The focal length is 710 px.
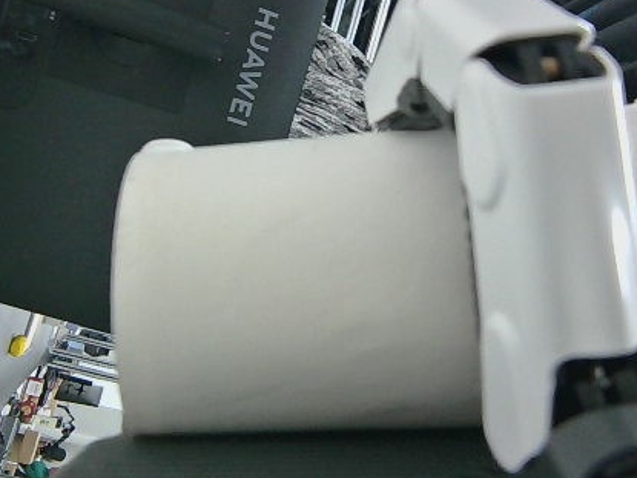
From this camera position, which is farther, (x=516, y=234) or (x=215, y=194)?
(x=215, y=194)

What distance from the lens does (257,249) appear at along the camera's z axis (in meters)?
0.110

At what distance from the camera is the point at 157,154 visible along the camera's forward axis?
4.94 inches

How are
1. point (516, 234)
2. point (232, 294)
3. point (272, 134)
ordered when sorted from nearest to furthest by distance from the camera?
point (516, 234) < point (232, 294) < point (272, 134)

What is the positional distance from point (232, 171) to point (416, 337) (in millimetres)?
41

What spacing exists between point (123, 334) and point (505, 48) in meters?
0.070

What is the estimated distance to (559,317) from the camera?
0.084m

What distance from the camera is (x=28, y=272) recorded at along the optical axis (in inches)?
24.70

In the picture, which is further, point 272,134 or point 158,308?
point 272,134

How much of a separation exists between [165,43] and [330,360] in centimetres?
49.9

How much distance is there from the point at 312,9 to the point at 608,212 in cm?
58.7

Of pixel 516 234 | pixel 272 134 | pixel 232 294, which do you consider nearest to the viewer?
pixel 516 234

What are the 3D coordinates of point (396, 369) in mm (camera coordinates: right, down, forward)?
(12, 19, 107)

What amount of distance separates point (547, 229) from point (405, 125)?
0.148 ft

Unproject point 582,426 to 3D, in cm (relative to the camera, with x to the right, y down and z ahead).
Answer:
(3.0, 2.1, 8.3)

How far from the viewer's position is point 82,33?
24.00 inches

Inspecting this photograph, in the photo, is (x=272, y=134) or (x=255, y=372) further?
(x=272, y=134)

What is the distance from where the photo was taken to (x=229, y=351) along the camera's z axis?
4.25 inches

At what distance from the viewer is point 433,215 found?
0.111 metres

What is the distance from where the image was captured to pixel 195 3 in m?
0.618

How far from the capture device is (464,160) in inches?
3.73

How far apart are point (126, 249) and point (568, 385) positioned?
0.068 m

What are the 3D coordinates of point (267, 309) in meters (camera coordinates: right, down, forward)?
(-0.008, 0.011, 0.107)
